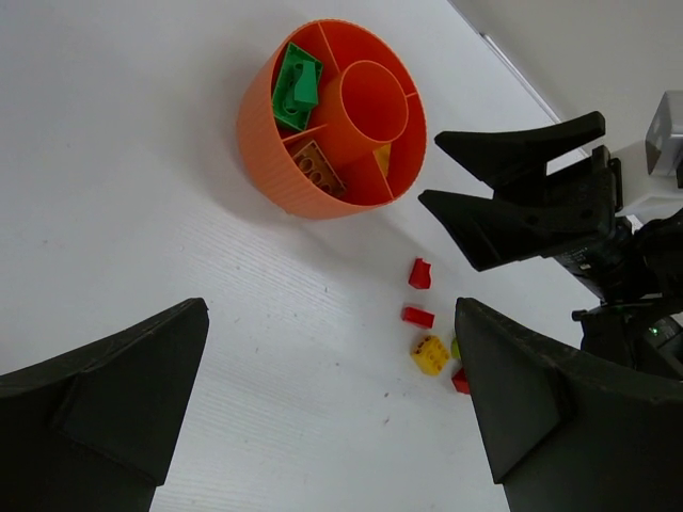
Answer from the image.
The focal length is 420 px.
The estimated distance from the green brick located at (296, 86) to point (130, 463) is 26 centimetres.
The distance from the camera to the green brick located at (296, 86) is 29 centimetres.
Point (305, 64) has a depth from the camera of 30 centimetres.
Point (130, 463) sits 10 centimetres from the camera.
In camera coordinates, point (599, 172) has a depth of 29 centimetres.
